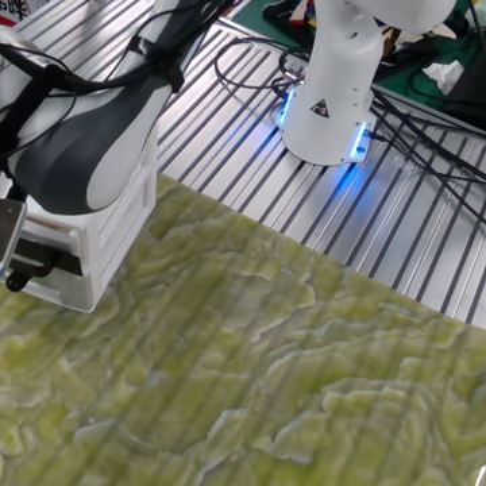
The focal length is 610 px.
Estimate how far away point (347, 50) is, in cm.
95.1
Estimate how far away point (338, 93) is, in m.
1.011
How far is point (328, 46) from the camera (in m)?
0.960
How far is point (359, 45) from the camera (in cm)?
95.1
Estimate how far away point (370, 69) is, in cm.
98.3
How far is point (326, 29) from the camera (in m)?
0.946
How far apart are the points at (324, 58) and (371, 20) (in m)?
0.096
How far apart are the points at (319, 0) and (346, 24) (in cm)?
5.7
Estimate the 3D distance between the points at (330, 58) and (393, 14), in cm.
13.9
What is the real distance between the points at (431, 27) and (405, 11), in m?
0.051
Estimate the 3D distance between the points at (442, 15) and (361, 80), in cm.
17.5
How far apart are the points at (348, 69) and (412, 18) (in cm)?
14.8
